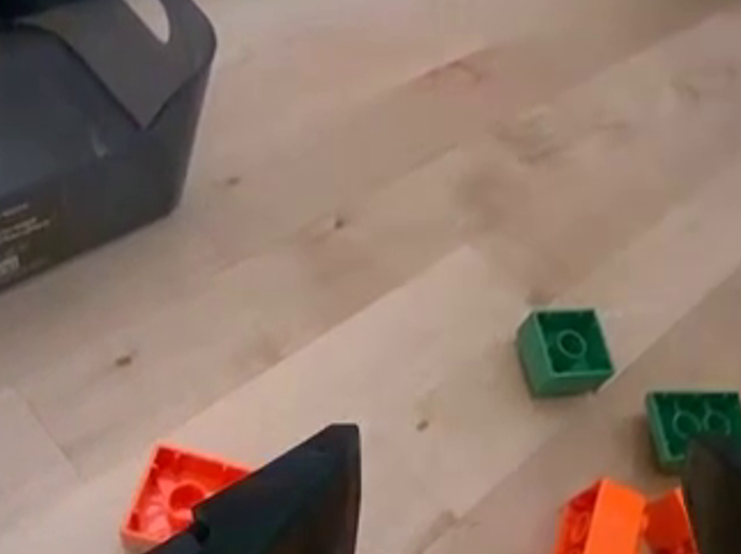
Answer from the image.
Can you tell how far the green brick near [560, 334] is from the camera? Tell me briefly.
I'd say 329 mm.
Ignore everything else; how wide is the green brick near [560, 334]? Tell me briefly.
39 mm, roughly.
